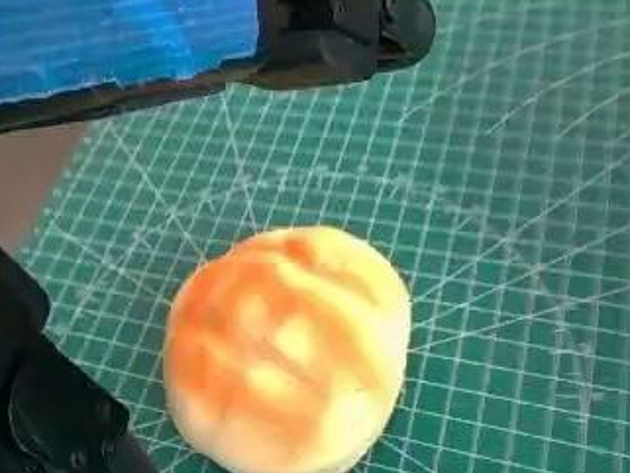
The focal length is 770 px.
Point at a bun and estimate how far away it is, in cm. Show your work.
Pixel: (287, 352)
Endpoints: (163, 356), (407, 356)
Apparent size = 407 - 163 = 244 px
Physical size ~ 7.0 cm
Depth = focal length * physical size / apparent size = 770 * 7.0 / 244 = 22.1 cm
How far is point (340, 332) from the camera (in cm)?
21.1
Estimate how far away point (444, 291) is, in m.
0.26
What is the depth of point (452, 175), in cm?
28.8
